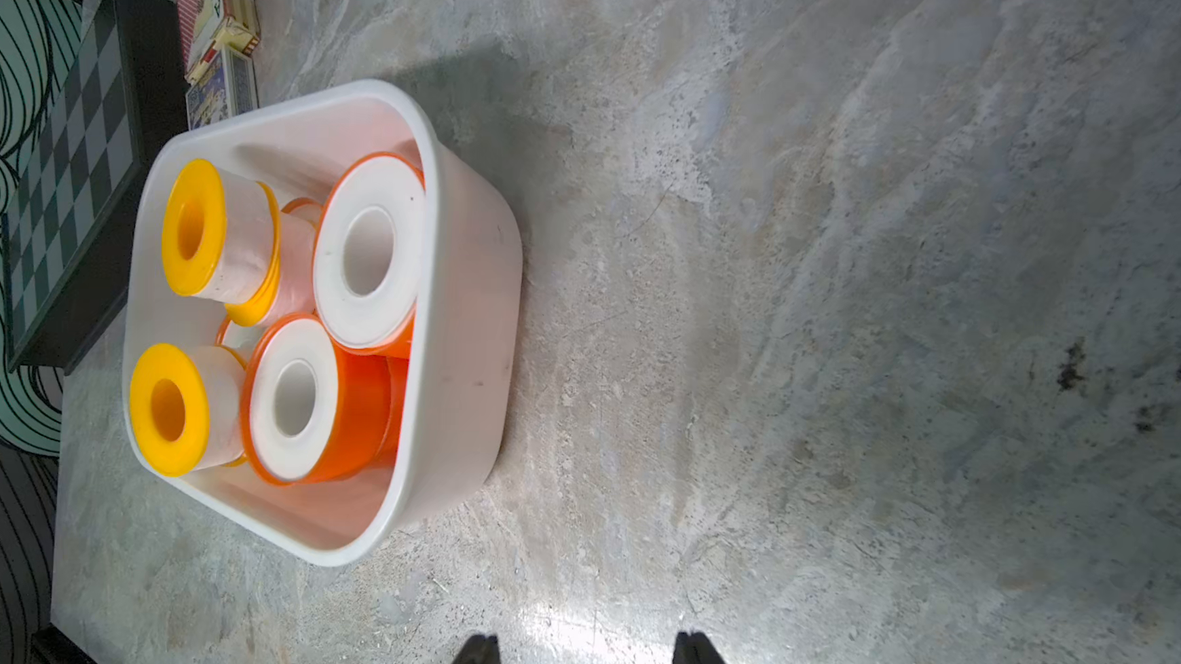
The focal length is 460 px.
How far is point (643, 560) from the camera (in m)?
0.171
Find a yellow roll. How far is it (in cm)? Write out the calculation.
Location: (184, 390)
Edges: (184, 473), (187, 353)
Span in the image = √((187 - 184)² + (473 - 353)²) = 120 px
True span ≈ 5.4 cm
Distance = focal length · true span / span in the image = 460 · 5.4 / 120 = 20.7 cm
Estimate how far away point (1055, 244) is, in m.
0.119
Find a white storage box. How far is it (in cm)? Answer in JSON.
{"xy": [293, 146], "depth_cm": 20.5}
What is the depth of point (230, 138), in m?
0.210
